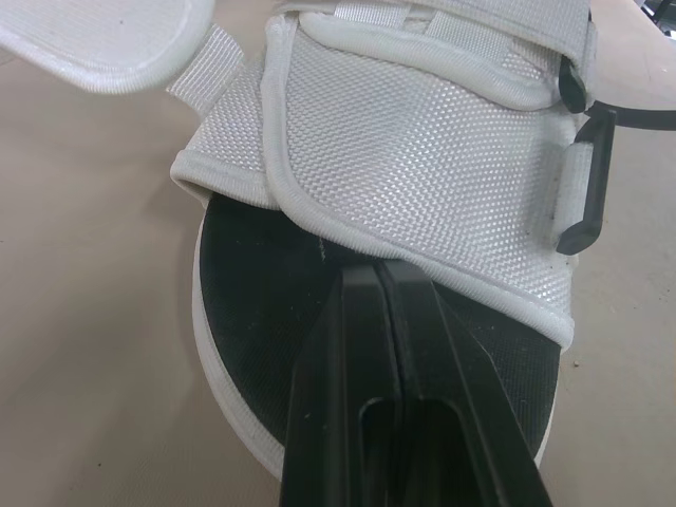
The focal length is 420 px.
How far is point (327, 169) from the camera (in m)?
0.099
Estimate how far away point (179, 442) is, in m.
0.089
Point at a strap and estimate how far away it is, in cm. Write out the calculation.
Location: (212, 69)
Edges: (185, 102), (232, 38)
Size in the image = √((232 − 185)² + (102 − 38)²) = 79 px
Actual size ≈ 2.1 cm
Depth = focal length × actual size ÷ size in the image = 420 × 2.1 ÷ 79 = 11.2 cm
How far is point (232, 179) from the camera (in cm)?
10.5
